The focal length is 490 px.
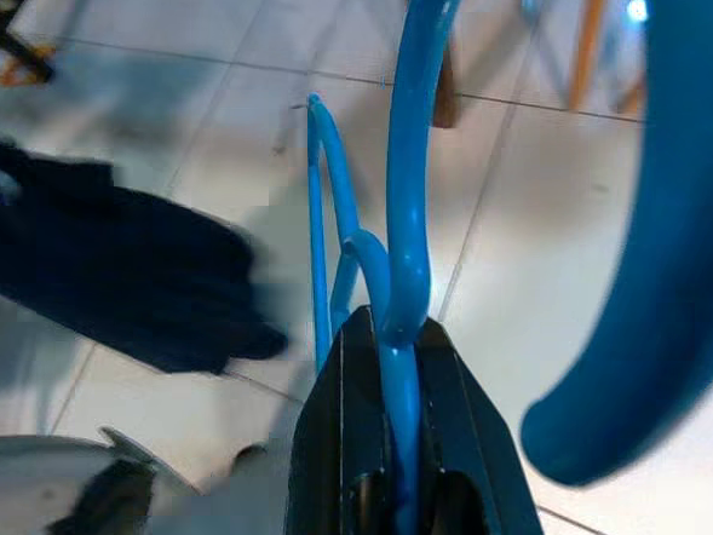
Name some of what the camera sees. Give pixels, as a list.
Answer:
- blue wire (409,214)

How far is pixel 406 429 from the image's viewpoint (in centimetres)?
7.2

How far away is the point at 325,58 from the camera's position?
3.481 ft

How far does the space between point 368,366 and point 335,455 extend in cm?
1.7

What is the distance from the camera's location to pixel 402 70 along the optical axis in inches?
2.98

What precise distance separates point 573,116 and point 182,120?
788mm

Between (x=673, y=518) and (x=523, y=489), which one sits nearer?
(x=523, y=489)

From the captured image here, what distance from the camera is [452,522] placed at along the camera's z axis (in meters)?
0.07

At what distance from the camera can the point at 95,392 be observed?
0.85 meters

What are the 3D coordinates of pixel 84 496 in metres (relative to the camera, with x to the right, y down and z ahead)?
(-0.200, 0.169, 0.358)

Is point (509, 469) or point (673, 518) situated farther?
point (673, 518)

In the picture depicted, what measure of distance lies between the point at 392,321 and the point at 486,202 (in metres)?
0.79

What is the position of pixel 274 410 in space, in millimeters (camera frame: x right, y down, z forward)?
(-126, 218, 749)

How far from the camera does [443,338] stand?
8.5 centimetres

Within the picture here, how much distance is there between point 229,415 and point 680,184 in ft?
2.54

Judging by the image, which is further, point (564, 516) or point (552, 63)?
point (552, 63)

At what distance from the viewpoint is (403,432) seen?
0.236 feet

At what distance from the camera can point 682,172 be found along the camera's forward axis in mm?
68
